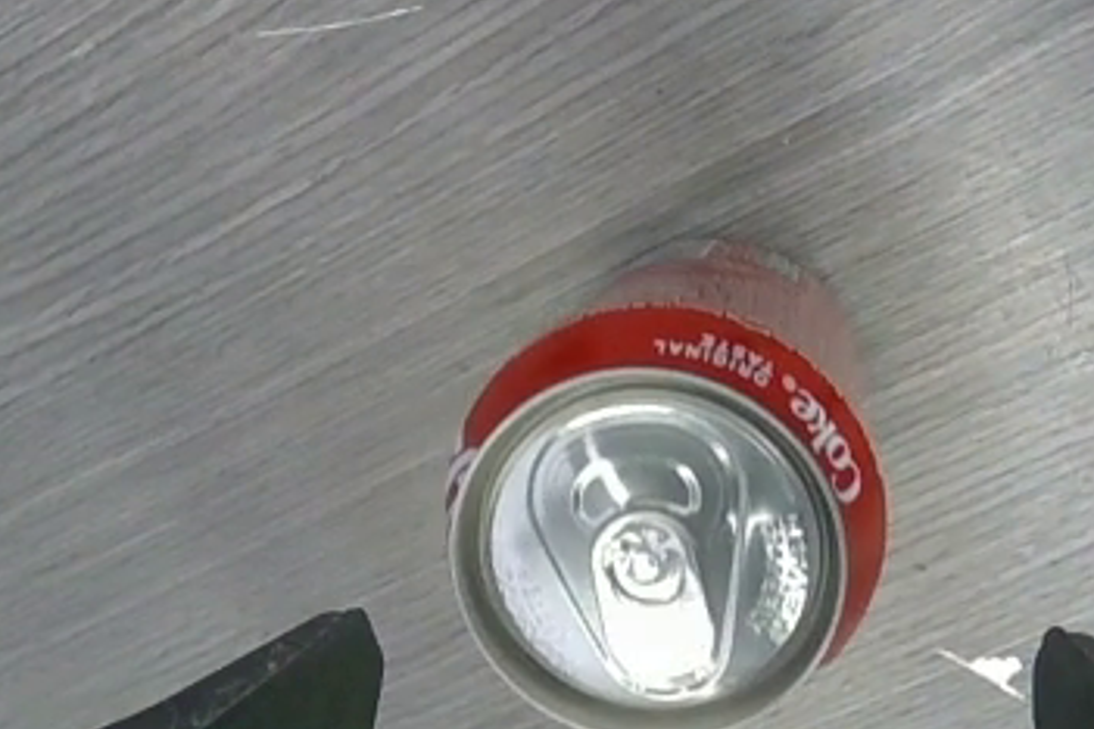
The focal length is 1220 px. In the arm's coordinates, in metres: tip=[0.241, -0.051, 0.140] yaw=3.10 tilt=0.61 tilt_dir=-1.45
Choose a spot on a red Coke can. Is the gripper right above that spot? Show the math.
Red Coke can: at (659, 528)
Spot straight below the gripper: (718, 591)
Gap right in the image ~ -0.008 m
Gap up in the image ~ 0.009 m
Image right, in the arm's axes = (cos(yaw), sin(yaw)) = (cos(3.10), sin(3.10)) = (-0.999, 0.042)
Image up, in the arm's axes = (-sin(yaw), cos(yaw)) = (-0.042, -0.999)
Move = gap right * image right + gap up * image up = -0.008 * (-0.999, 0.042) + 0.009 * (-0.042, -0.999) = (0.008, -0.009) m
New position = tip + move = (0.241, -0.051) + (0.008, -0.009) = (0.249, -0.060) m
Distance to move = sqrt(0.008**2 + (-0.009)**2) = 0.012 m
Lined up (within 0.02 m)? 0.012 < 0.02, so yes
